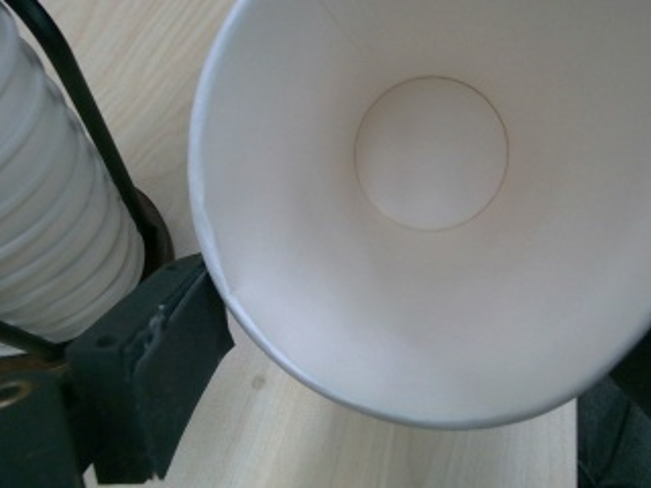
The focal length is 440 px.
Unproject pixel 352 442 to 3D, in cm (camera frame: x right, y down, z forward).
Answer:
(1.2, 8.7, 19.2)

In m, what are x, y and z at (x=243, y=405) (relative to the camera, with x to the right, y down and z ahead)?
(-0.036, 0.071, 0.198)

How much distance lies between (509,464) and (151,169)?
24.1 centimetres

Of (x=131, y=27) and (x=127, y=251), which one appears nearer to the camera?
(x=127, y=251)

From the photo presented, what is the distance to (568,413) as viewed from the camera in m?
0.203

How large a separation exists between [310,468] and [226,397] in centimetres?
4.8

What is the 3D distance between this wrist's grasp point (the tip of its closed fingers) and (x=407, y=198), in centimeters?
2.8

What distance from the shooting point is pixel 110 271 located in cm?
18.9

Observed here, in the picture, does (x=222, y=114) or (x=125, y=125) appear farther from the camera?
(x=125, y=125)

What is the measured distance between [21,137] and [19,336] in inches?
3.10

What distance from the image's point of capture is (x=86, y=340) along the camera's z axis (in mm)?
67

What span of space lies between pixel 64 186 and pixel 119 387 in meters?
0.108

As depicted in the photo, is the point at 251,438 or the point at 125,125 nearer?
the point at 251,438

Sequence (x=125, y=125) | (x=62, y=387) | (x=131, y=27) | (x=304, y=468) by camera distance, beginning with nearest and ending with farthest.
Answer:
(x=62, y=387) < (x=304, y=468) < (x=125, y=125) < (x=131, y=27)

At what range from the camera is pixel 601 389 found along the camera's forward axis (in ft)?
0.963

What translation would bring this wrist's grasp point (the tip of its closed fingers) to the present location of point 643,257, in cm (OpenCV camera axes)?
(3.4, -0.5, -4.3)

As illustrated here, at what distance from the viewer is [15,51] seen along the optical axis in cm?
12.6

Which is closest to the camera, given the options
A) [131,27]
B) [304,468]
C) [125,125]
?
[304,468]

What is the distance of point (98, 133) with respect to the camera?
6.42 inches

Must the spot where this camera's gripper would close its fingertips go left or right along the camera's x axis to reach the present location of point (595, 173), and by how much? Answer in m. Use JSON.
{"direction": "right", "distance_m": 0.033}

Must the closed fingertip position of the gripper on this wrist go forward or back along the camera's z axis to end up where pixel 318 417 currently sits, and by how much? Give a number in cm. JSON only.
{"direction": "forward", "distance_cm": 8.5}

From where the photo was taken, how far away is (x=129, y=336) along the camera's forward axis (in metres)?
0.067

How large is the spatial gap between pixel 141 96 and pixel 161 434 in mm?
269

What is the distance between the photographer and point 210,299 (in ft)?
0.286

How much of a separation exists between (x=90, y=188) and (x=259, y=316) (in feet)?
0.374

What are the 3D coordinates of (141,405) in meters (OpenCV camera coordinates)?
(-0.027, 0.024, 0.067)

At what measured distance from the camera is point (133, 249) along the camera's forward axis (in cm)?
20.4
